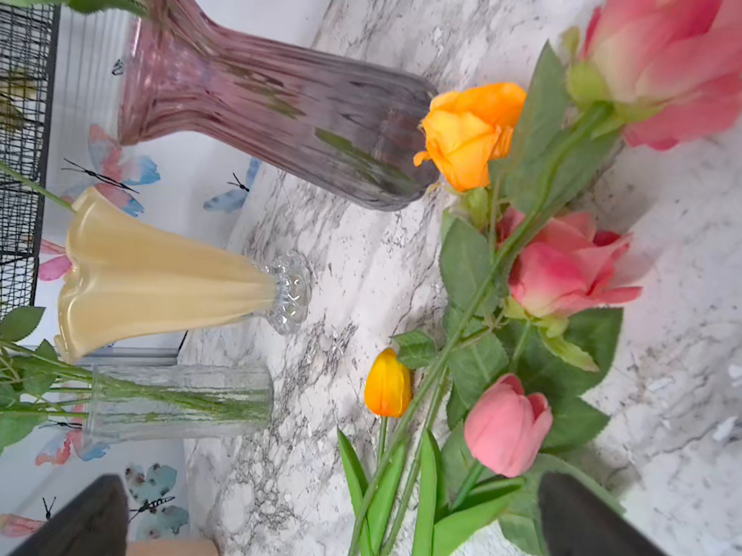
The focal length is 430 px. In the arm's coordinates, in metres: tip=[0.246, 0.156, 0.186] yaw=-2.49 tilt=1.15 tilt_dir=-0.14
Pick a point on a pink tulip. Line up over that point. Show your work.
Pink tulip: at (509, 420)
Spot straight below the gripper: (679, 442)
Gap right in the image ≈ -0.054 m
Gap up in the image ≈ 0.006 m
Image right, in the arm's axes = (cos(yaw), sin(yaw)) = (cos(-2.49), sin(-2.49)) = (-0.795, -0.606)
Image up, in the arm's axes = (-sin(yaw), cos(yaw)) = (0.606, -0.795)
Move = gap right · image right + gap up · image up = -0.054 · (-0.795, -0.606) + 0.006 · (0.606, -0.795) = (0.047, 0.028) m
New position = tip + move = (0.246, 0.156) + (0.047, 0.028) = (0.293, 0.184) m
Distance to move = √(0.047² + 0.028²) = 0.055 m
Lined up before the move (within 0.02 m)? 0.055 ≥ 0.02, so no
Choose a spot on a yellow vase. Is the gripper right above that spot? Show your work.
Yellow vase: at (149, 281)
Spot straight below the gripper: (679, 442)
Gap right in the image ≈ -0.299 m
Gap up in the image ≈ 0.097 m
Image right, in the arm's axes = (cos(yaw), sin(yaw)) = (cos(-2.49), sin(-2.49)) = (-0.795, -0.606)
Image up, in the arm's axes = (-sin(yaw), cos(yaw)) = (0.606, -0.795)
Move = gap right · image right + gap up · image up = -0.299 · (-0.795, -0.606) + 0.097 · (0.606, -0.795) = (0.296, 0.104) m
New position = tip + move = (0.246, 0.156) + (0.296, 0.104) = (0.542, 0.260) m
Distance to move = √(0.296² + 0.104²) = 0.314 m
Lined up (within 0.02 m)? 0.314 ≥ 0.02, so no
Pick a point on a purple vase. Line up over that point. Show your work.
Purple vase: at (316, 112)
Spot straight below the gripper: (679, 442)
Gap right in the image ≈ -0.128 m
Gap up in the image ≈ 0.180 m
Image right, in the arm's axes = (cos(yaw), sin(yaw)) = (cos(-2.49), sin(-2.49)) = (-0.795, -0.606)
Image up, in the arm's axes = (-sin(yaw), cos(yaw)) = (0.606, -0.795)
Move = gap right · image right + gap up · image up = -0.128 · (-0.795, -0.606) + 0.180 · (0.606, -0.795) = (0.211, -0.066) m
New position = tip + move = (0.246, 0.156) + (0.211, -0.066) = (0.457, 0.090) m
Distance to move = √(0.211² + (-0.066)²) = 0.221 m
Lined up before the move (within 0.02 m)? 0.221 ≥ 0.02, so no
